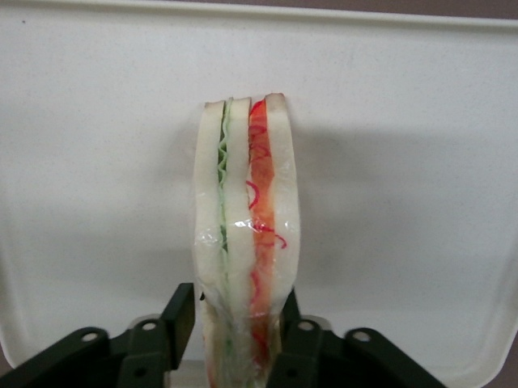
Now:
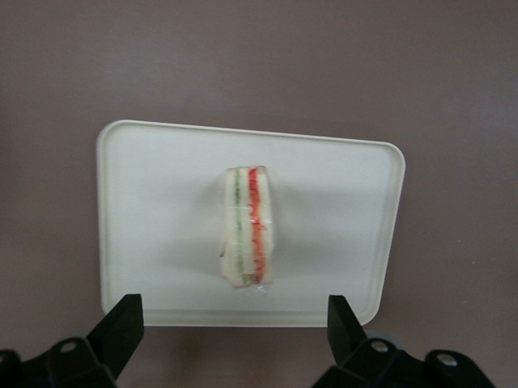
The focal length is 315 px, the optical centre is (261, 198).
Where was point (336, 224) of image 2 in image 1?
[432, 215]
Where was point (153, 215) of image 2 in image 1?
[69, 202]
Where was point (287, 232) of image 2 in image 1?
[332, 231]
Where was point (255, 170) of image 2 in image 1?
[263, 105]
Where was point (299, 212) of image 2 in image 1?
[357, 194]
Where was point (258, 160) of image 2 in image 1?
[270, 82]
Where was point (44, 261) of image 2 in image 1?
out of view
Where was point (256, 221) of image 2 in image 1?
[264, 224]
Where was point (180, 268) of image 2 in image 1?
[135, 295]
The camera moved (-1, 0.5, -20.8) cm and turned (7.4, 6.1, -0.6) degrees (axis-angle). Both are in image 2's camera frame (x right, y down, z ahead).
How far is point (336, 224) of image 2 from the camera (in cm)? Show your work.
Same point in image 1: (432, 215)
Lens distortion: small
Without the rotation = (432, 215) rotated by (-7.4, -6.1, 0.6) degrees = (393, 256)
Parallax in x = 393 - 336 = 57 px
Pixels from centre = 393 - 261 = 132 px
Depth = (focal length × move right - pixels from centre × move ahead) / parallax = (315 × (-1) - 132 × (-20.8)) / 57 = (-315 - (-2745.6)) / 57 = 2430.6 / 57 = 42.6 cm
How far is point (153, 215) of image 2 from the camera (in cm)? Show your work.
Same point in image 1: (69, 202)
Lens distortion: small
Without the rotation = (69, 202) rotated by (-7.4, -6.1, 0.6) degrees = (17, 243)
Parallax in x = 17 - 153 = -136 px
Pixels from centre = 17 - 261 = -244 px
Depth = (focal length × move right - pixels from centre × move ahead) / parallax = (315 × (-1) - (-244) × (-20.8)) / (-136) = (-315 - 5075.2) / (-136) = -5390.2 / (-136) = 39.6 cm
